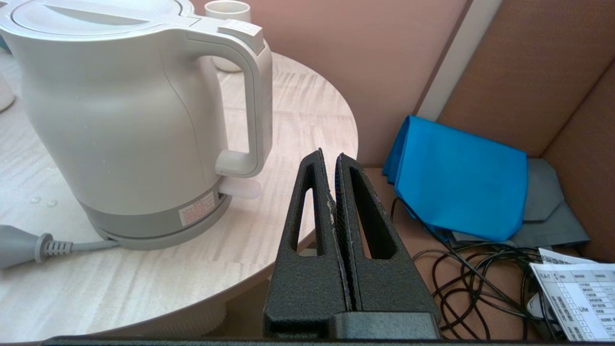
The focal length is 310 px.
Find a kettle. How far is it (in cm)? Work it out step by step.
Position in the image: (130, 115)
Edges: (34, 129), (272, 104)
Size in pixels = √((272 − 34)² + (129 − 104)²) = 239 px
Physical size ≈ 15.5 cm
Distance = focal length × physical size ÷ size in pixels = 310 × 15.5 ÷ 239 = 20.1 cm
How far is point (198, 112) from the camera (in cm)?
21.6
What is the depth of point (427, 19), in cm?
64.6
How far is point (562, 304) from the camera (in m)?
0.503
